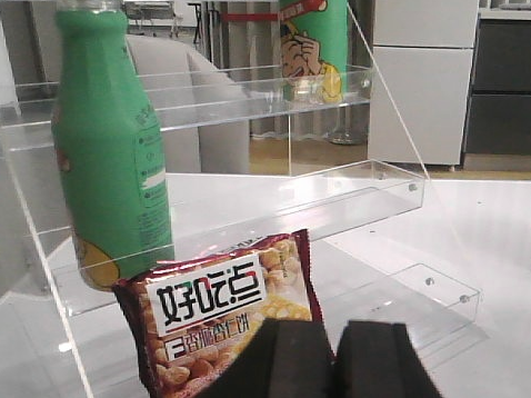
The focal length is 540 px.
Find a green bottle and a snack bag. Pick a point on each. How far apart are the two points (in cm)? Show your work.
Green bottle: at (106, 123), depth ≈ 33.5 cm
Snack bag: at (194, 312), depth ≈ 35.7 cm
Gap in the image plane ≈ 12.8 cm
Depth gap = 35.7 - 33.5 = 2.2 cm
Distance = √(gap in the image plane² + depth gap²) = √(12.8² + 2.2²) = 13.0 cm
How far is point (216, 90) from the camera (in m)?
0.459
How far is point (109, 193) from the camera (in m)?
0.350
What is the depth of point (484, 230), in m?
0.738
